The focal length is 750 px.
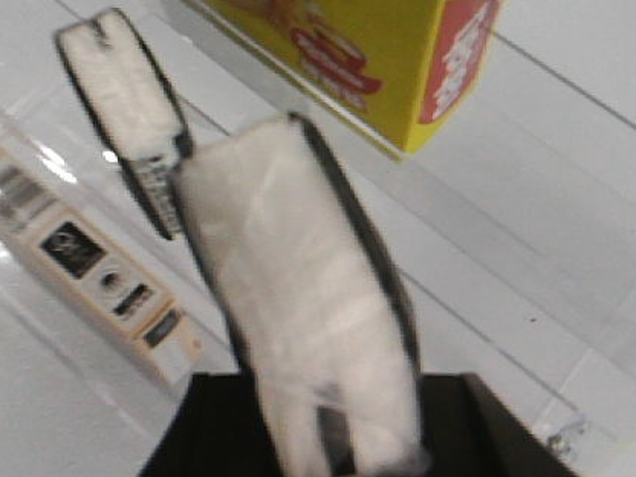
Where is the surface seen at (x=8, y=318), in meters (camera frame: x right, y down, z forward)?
(-0.149, 0.039, 0.366)

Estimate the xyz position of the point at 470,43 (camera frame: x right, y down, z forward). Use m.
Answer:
(0.041, -0.052, 0.202)

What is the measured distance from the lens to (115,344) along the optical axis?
0.361 metres

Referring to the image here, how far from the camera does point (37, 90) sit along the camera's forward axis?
0.399 metres

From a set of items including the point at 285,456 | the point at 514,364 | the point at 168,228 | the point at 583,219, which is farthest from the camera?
the point at 583,219

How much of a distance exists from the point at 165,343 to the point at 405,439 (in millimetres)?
223

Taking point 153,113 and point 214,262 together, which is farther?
point 153,113

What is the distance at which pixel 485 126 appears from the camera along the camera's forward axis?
41.7 cm

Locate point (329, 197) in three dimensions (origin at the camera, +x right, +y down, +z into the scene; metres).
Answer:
(0.001, -0.005, 0.098)

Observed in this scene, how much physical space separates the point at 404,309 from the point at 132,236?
0.299 metres

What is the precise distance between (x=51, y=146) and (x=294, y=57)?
0.207m

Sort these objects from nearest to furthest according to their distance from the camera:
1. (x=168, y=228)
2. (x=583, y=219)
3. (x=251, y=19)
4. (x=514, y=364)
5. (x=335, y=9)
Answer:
1. (x=335, y=9)
2. (x=251, y=19)
3. (x=168, y=228)
4. (x=514, y=364)
5. (x=583, y=219)

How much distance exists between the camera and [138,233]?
1.237ft

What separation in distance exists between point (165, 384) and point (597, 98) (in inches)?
11.11

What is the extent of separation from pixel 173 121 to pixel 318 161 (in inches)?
5.96

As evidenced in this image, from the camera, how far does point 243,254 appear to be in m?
0.096

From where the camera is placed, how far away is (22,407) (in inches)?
13.81

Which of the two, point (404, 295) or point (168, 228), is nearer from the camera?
point (404, 295)

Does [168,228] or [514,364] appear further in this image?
[514,364]

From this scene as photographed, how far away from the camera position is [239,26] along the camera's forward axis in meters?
0.239

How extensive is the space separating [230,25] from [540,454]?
187 mm

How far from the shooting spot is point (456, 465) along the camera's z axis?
0.094 meters

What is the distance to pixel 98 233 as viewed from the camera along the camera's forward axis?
11.41 inches
